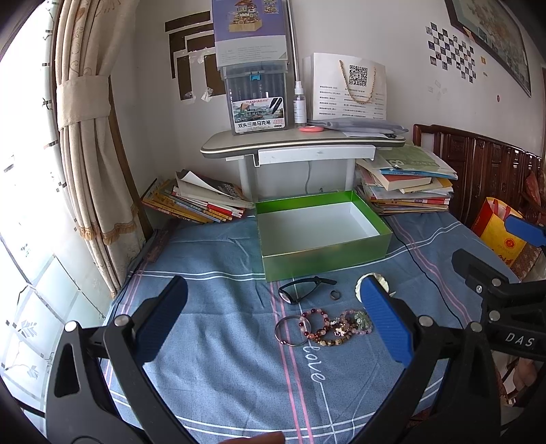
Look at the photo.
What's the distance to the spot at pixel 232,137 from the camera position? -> 46.6 cm
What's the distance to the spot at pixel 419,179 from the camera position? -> 47.0 cm
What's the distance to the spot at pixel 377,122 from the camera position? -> 43.4 cm
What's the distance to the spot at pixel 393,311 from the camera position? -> 7.3 cm
